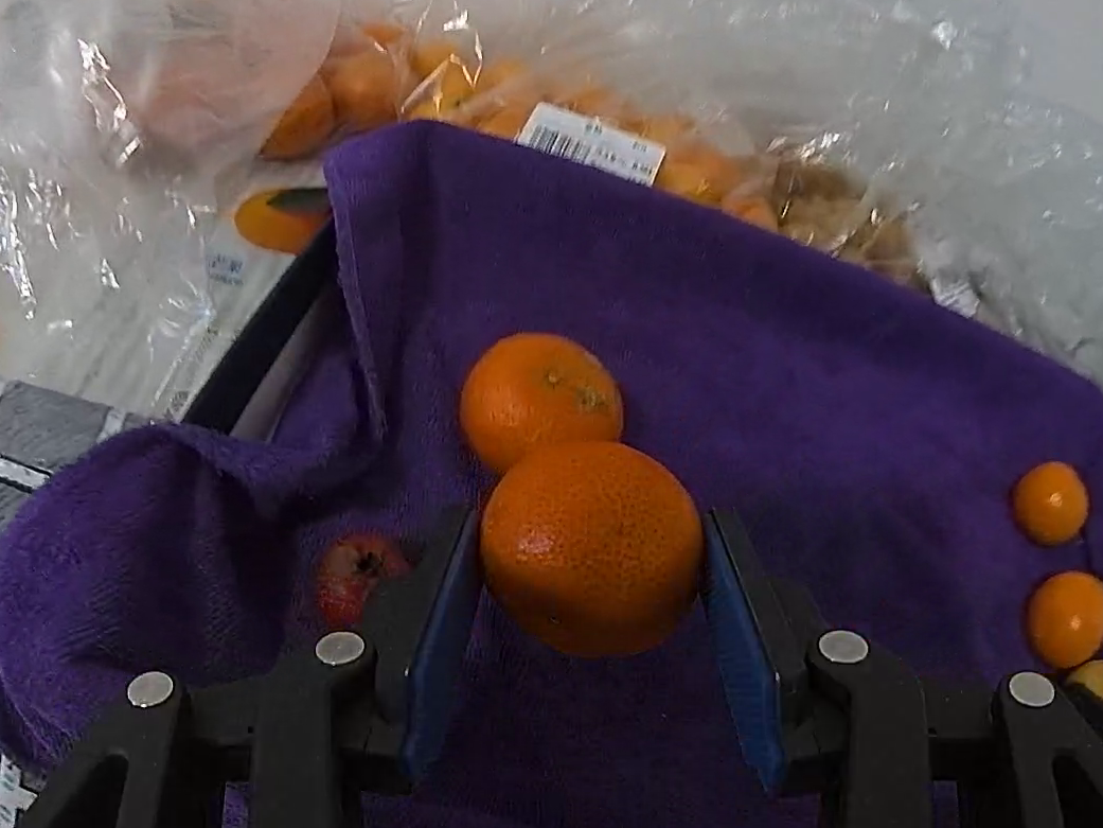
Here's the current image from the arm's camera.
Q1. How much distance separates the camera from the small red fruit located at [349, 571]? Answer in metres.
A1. 0.120 metres.

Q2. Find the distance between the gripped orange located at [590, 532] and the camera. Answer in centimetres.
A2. 10.2 centimetres.

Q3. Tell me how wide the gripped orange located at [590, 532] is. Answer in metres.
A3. 0.038 metres.

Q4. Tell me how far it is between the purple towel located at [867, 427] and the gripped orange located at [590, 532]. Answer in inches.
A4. 6.2 inches.

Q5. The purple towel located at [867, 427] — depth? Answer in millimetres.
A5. 221 millimetres.

